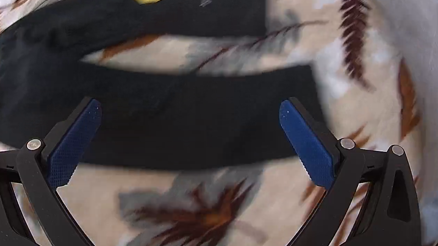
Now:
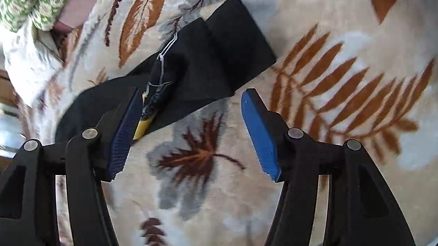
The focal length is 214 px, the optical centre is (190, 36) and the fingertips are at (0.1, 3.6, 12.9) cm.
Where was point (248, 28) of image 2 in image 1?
[312, 104]
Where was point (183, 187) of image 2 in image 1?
out of view
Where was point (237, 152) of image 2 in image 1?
[261, 223]
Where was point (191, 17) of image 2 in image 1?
[247, 58]
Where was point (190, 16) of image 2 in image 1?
[246, 56]
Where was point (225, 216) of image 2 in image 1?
out of view
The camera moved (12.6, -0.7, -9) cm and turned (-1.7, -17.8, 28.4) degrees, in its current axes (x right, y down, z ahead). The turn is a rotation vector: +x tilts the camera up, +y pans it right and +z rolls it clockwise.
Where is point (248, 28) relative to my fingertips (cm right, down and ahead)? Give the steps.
In image 1: (312, 104)
Lens distortion: too large to triangulate
Depth by eye ≈ 21.5 cm
Right of the camera ≈ 6.1 cm
Down from the camera ≈ -0.8 cm
From the fingertips = (right, down, depth) - fingertips = (6.1, -0.8, 21.5) - (0.1, 3.6, 12.9) = (6.0, -4.4, 8.6) cm
Between the fingers? no
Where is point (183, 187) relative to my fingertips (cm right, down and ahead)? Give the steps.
In image 1: out of view, so can't triangulate
Depth by eye ≈ 20.6 cm
Right of the camera ≈ -0.7 cm
Down from the camera ≈ 17.8 cm
From the fingertips = (right, down, depth) - fingertips = (-0.7, 17.8, 20.6) - (0.1, 3.6, 12.9) = (-0.8, 14.2, 7.7) cm
Between the fingers? no
